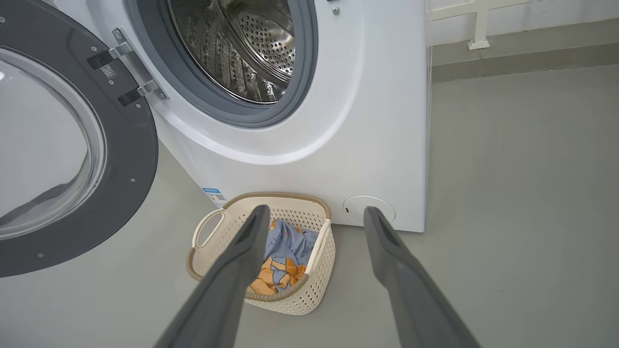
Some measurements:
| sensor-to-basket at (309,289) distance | 371 mm |
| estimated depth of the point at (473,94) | 792 mm |
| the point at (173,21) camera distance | 420 mm |
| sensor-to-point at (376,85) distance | 292 mm |
